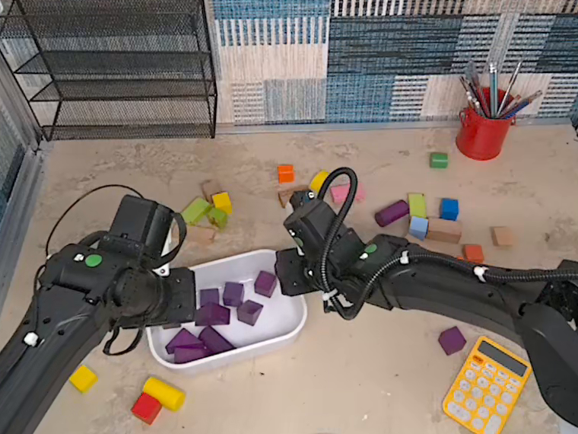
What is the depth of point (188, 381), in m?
0.882
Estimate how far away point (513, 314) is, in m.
0.522
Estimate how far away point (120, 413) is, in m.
0.864
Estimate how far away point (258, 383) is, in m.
0.893
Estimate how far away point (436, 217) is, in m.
1.079
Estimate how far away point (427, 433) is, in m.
0.844
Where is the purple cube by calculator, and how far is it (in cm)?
(453, 344), 91.5 cm
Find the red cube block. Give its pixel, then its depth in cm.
(147, 408), 85.9 cm
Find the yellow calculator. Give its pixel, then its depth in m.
(484, 395), 0.862 m
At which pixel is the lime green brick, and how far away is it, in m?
(196, 209), 1.088 m
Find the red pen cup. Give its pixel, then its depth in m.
(481, 138), 1.168 m
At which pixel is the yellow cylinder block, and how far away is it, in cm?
(174, 399), 85.5 cm
